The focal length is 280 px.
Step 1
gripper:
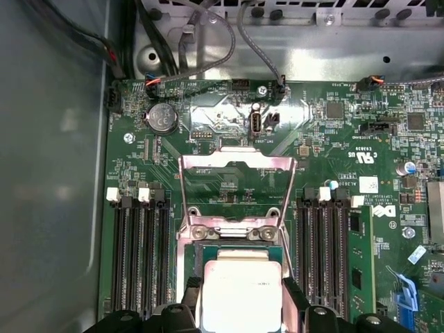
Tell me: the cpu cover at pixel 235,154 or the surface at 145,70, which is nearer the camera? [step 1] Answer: The cpu cover at pixel 235,154
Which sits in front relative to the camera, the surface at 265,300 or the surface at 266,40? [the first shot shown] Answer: The surface at 265,300
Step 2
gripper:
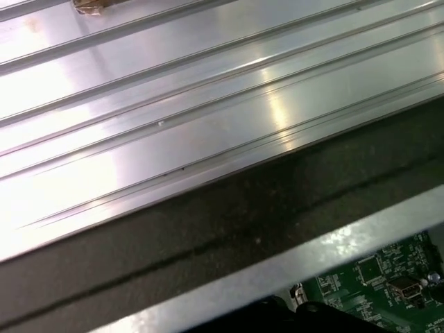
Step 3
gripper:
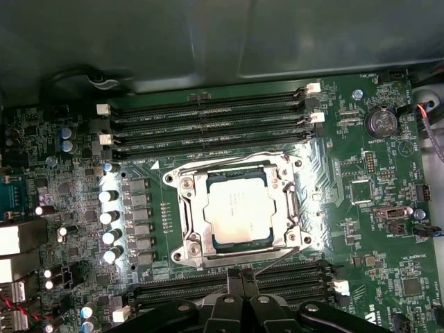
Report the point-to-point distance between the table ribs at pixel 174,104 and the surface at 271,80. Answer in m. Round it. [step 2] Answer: Approx. 0.08 m
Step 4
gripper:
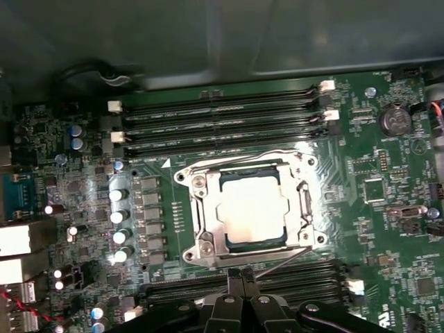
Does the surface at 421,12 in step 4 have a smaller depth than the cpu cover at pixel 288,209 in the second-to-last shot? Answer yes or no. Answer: Yes
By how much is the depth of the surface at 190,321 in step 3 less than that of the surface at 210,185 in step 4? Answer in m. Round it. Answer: 0.09 m
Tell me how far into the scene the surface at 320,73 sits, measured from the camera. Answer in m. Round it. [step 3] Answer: Approx. 0.20 m
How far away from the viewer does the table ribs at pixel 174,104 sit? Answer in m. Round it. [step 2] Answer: Approx. 0.21 m
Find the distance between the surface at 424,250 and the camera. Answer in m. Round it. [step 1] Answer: Approx. 0.18 m
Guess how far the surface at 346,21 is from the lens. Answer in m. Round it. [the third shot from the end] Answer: Approx. 0.23 m
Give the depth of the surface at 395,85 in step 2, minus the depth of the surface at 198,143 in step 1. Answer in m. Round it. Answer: 0.03 m
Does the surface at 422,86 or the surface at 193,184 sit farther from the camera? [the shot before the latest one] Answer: The surface at 422,86
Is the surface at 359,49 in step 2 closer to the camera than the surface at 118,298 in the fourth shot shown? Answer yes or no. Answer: No
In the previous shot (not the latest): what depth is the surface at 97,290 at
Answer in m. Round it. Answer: Approx. 0.19 m
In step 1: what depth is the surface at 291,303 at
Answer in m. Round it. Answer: Approx. 0.12 m
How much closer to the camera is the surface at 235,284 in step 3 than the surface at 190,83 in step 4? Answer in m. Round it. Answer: 0.06 m
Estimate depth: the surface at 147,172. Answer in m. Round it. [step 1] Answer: Approx. 0.19 m
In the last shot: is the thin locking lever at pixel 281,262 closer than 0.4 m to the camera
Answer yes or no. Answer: Yes
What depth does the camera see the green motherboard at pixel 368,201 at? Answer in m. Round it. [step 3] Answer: Approx. 0.20 m
